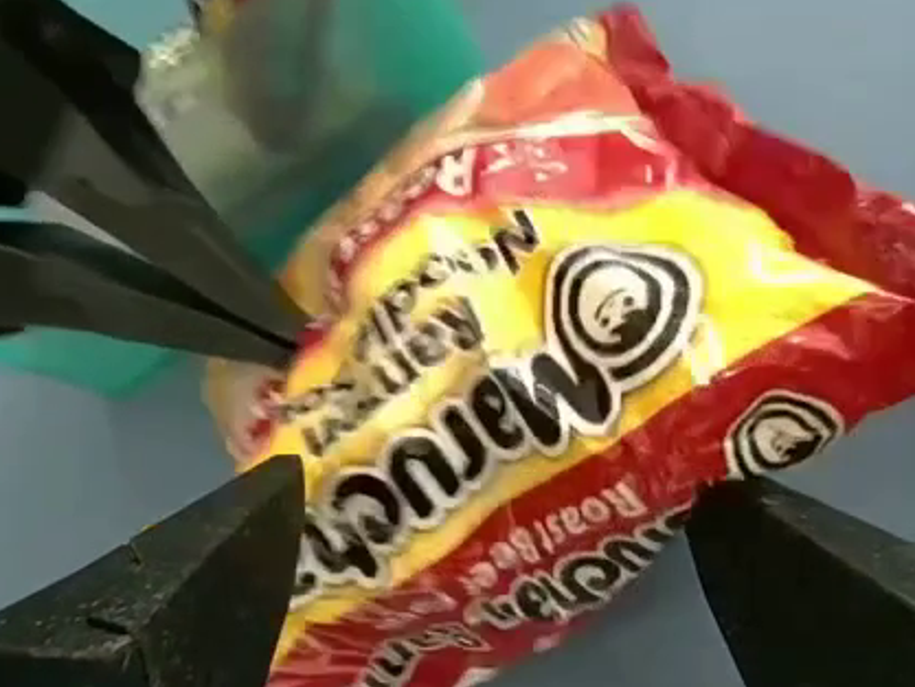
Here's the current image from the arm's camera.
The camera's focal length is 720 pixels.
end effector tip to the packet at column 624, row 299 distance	34 mm
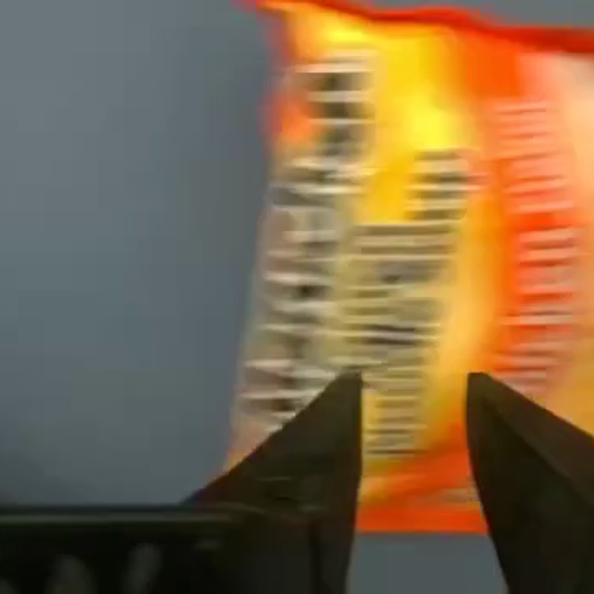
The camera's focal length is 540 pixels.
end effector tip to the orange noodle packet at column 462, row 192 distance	42 mm
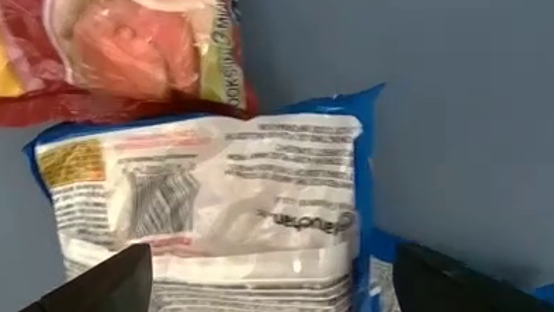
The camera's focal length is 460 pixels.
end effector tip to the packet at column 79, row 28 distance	83 mm
